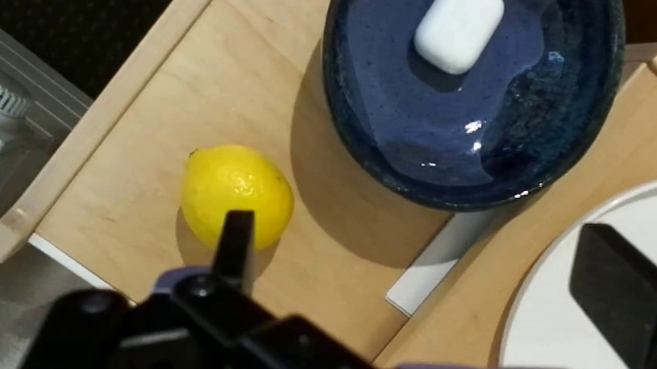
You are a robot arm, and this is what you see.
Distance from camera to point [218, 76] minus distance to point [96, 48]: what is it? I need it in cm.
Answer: Roughly -62.0 centimeters.
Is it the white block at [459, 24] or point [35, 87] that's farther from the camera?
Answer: Point [35, 87].
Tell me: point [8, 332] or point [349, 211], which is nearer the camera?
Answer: Point [349, 211].
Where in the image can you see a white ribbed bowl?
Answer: No white ribbed bowl in this image.
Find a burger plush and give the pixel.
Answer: Not found.
